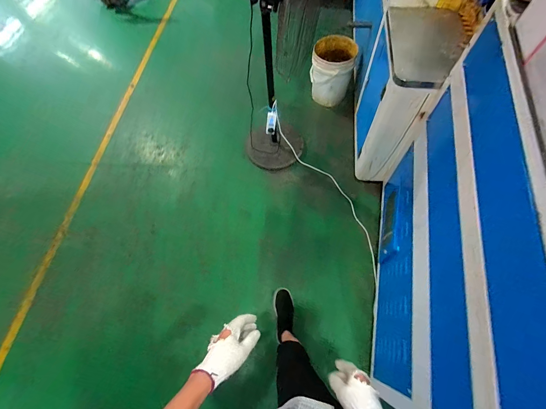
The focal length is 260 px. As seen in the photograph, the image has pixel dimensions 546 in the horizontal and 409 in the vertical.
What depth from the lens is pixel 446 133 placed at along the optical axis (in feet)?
2.936

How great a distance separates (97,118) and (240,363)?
2.293 metres

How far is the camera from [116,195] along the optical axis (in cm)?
173.4

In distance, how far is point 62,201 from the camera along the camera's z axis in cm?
213.5

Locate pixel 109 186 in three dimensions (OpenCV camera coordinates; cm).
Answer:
(-111.8, -12.6, 176.6)

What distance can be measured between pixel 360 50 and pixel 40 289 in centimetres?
250.1

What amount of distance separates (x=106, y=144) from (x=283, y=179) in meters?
1.364

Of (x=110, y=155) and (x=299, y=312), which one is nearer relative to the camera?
(x=299, y=312)

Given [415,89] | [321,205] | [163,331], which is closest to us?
[415,89]

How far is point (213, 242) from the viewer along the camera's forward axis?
152.1 centimetres

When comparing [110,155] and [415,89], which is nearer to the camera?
[415,89]

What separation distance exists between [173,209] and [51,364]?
1003 millimetres

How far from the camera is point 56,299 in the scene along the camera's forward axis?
144.9 cm

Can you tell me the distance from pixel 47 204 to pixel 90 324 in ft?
3.932

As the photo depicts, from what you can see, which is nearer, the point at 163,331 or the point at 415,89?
the point at 415,89

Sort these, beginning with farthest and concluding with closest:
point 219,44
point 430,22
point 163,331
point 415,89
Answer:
point 219,44 → point 163,331 → point 430,22 → point 415,89

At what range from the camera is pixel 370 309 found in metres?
1.316

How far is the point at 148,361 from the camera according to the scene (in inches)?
49.66

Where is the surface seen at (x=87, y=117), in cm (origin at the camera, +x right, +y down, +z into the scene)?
(-147.6, -69.4, 205.0)

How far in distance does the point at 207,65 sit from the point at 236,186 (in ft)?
4.626

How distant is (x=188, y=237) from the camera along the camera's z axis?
1540 mm

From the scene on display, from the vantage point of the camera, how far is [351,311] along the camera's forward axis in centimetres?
129.9

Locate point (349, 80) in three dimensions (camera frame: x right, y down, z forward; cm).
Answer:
(56.0, -91.8, 189.6)
